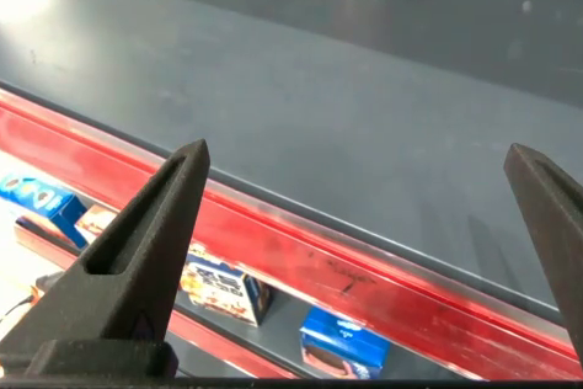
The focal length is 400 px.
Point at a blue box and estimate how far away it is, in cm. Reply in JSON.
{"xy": [342, 350], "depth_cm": 41.6}
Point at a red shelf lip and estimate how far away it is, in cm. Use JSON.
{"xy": [485, 339], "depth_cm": 18.1}
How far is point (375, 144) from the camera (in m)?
0.23
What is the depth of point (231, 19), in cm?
30.3
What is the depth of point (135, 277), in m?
0.07
